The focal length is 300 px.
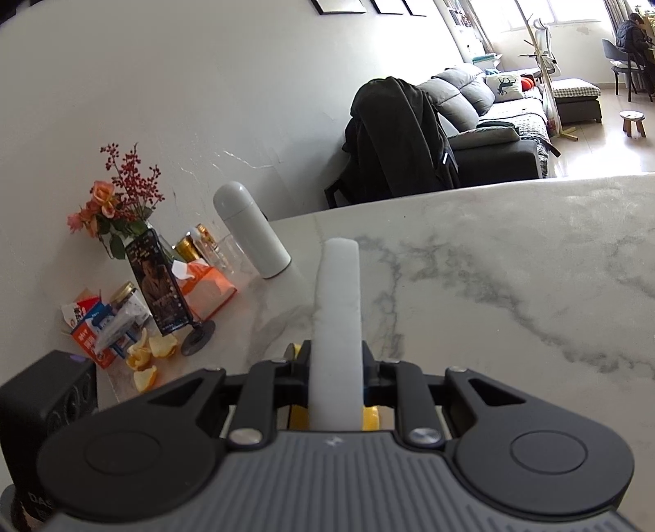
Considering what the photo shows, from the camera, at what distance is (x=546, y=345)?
0.20 metres

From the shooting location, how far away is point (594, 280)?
0.705 feet

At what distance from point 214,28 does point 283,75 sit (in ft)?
1.22

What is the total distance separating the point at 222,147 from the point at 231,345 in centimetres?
75.6

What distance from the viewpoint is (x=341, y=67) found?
131.7 cm

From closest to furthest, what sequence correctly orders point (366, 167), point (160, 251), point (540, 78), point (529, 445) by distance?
1. point (529, 445)
2. point (160, 251)
3. point (366, 167)
4. point (540, 78)

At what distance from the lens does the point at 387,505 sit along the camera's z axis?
0.128 ft

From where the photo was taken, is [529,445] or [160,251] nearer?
[529,445]

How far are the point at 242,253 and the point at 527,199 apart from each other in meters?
0.63

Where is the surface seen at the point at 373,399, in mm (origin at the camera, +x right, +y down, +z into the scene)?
(12, 40, 91)

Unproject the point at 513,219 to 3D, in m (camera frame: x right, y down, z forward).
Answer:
(0.228, -0.070, 0.345)

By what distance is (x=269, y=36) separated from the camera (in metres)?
0.99

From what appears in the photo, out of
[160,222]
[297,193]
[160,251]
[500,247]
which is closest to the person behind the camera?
[500,247]

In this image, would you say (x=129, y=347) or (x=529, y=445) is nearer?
(x=529, y=445)

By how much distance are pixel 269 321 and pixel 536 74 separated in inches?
142.60

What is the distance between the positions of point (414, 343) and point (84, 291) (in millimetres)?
790

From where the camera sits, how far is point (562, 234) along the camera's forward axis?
0.28 m

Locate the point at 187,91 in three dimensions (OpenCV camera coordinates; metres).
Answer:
(-0.496, -0.601, 0.789)

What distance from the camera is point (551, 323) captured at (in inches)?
8.50

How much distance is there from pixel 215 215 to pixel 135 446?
97.0 cm

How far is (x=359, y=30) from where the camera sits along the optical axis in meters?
1.42

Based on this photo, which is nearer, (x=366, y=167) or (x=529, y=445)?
(x=529, y=445)

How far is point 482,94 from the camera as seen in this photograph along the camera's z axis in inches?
82.25
